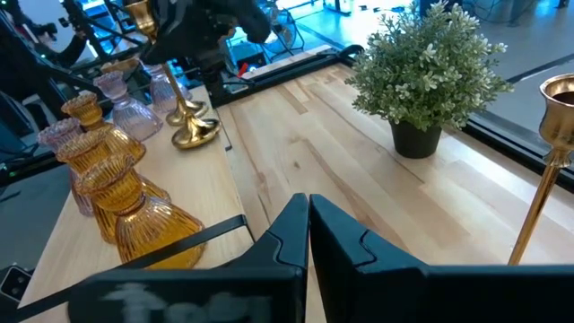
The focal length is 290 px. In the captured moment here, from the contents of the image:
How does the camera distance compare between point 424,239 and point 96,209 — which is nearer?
point 96,209

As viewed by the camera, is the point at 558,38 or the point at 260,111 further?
the point at 558,38

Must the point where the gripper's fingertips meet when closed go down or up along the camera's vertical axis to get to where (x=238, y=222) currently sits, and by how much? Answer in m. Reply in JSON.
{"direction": "down", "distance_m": 0.035}

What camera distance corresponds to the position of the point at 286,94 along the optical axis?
0.774 metres

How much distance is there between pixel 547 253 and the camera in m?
0.311

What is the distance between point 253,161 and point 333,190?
0.599 ft

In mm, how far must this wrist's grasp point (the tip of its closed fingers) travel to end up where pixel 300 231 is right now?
36

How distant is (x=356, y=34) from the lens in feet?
11.294

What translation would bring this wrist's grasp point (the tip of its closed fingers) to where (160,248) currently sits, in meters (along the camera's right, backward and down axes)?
(-0.103, -0.108, 0.048)

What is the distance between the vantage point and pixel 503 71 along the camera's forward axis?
6.878ft

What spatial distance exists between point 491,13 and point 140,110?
11.484ft

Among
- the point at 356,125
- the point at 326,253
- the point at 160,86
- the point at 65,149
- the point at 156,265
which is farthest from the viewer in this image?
the point at 356,125

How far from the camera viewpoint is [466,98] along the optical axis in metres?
0.342

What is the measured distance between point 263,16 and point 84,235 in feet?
0.931

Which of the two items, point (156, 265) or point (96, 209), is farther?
point (96, 209)

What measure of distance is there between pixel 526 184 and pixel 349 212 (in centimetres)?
23.6

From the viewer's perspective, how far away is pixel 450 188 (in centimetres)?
40.7

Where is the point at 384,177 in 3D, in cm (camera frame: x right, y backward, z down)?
(15.7, -45.7, 2.7)

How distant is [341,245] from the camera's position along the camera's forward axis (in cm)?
6.8

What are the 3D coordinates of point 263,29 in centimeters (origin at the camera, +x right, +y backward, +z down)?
(-2.2, -29.8, -13.4)

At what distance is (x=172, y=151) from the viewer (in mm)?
376

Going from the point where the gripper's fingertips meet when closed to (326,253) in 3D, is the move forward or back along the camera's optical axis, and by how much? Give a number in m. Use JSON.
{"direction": "back", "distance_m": 0.029}

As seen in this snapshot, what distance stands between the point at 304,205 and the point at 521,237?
20.3cm

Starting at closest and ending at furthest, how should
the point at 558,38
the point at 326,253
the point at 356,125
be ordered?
the point at 326,253
the point at 356,125
the point at 558,38

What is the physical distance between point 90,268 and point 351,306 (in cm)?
27.0

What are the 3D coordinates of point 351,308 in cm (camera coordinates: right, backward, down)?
(1.5, -6.4, 3.3)

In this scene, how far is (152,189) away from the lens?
277 mm
